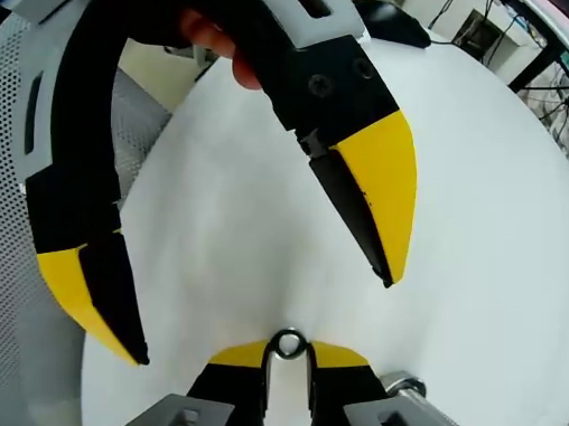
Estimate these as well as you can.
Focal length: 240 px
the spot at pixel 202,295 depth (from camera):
0.119m
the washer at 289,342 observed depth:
0.114m
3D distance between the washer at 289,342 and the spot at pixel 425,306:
0.086m
